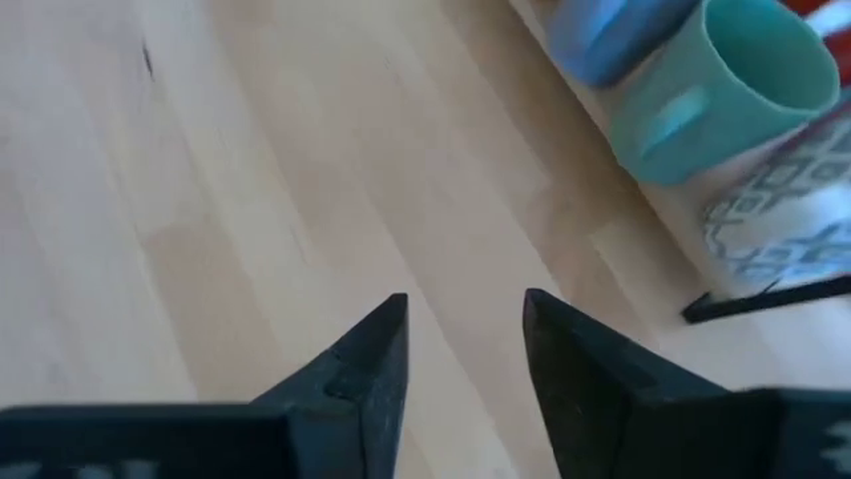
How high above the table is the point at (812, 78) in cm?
Its height is 13.4 cm.
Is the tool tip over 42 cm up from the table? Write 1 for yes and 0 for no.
0.
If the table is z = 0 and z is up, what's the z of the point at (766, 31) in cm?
Its height is 12.8 cm.
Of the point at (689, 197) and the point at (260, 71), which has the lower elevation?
It's the point at (260, 71).
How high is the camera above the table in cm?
The camera is at 27.2 cm.
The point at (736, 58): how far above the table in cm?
It's 11.0 cm up.
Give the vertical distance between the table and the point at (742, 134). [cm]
Its height is 11.6 cm.
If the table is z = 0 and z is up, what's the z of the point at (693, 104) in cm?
It's 12.2 cm up.
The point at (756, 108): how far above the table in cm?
Its height is 13.3 cm.
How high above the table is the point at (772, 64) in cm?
It's 12.0 cm up.
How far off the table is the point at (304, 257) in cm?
Its height is 0.0 cm.
